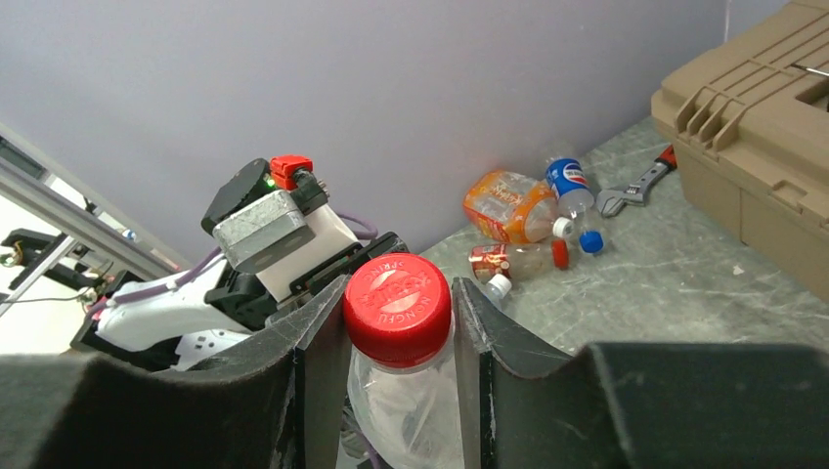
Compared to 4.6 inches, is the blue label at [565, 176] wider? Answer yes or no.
No.

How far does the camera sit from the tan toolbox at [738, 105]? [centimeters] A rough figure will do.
40 centimeters.

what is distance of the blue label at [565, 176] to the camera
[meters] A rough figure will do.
0.67 meters.

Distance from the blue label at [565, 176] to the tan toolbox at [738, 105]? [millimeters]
284 millimeters.

